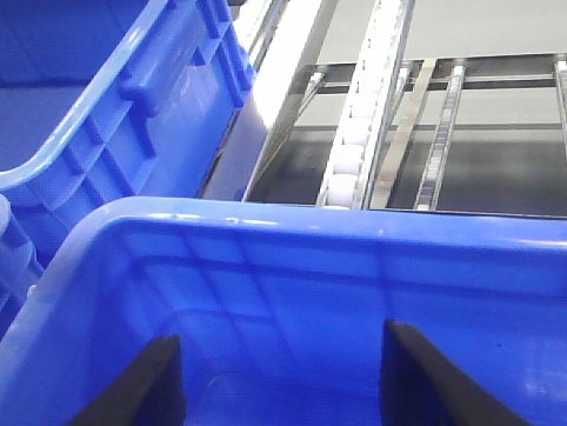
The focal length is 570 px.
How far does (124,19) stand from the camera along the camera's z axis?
0.59 m

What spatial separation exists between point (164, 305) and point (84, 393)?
2.54 inches

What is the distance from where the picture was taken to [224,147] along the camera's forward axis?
0.51 m

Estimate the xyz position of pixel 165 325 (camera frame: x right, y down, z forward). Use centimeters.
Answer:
(-6.6, 6.2, 32.0)

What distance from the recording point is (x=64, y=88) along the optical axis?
2.241 feet

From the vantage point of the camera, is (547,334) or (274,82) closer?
(547,334)

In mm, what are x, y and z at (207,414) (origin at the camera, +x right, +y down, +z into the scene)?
(-47, 125, 358)

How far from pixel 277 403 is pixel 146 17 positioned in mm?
269

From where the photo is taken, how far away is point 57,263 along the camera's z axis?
25.7 centimetres

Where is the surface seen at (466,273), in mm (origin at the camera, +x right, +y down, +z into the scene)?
(72, 24, 227)

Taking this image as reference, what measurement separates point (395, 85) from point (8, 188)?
0.39m

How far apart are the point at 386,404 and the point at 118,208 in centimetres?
19.0

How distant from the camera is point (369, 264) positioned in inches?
9.44

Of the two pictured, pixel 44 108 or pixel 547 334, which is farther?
pixel 44 108

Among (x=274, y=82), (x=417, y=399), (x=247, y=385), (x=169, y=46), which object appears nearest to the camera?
(x=417, y=399)

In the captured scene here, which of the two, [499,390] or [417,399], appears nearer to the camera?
[417,399]

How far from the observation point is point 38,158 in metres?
0.31

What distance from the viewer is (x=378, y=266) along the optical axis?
24.0cm

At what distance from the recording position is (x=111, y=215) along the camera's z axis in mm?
269

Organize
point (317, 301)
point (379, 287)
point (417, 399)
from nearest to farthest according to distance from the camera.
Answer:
point (417, 399)
point (379, 287)
point (317, 301)

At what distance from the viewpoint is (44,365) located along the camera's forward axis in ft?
0.79

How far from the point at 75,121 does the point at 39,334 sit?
5.46 inches

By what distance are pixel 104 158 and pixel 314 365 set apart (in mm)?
182
